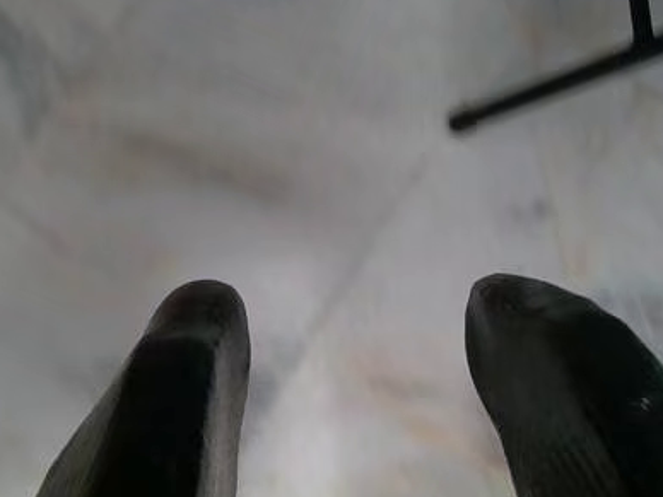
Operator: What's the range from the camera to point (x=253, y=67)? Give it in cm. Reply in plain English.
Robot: The distance between the lens and point (x=253, y=67) is 67.0 cm.
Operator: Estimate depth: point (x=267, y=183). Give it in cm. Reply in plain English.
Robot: The image puts point (x=267, y=183) at a depth of 65.5 cm.
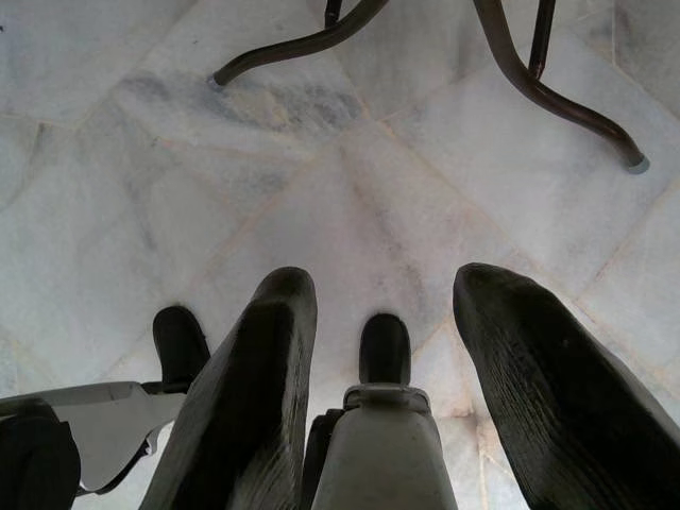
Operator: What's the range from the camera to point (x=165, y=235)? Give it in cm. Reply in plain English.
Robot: The distance between the lens and point (x=165, y=235) is 66.9 cm.
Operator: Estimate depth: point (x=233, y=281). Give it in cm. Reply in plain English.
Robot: The image puts point (x=233, y=281) at a depth of 65.5 cm.
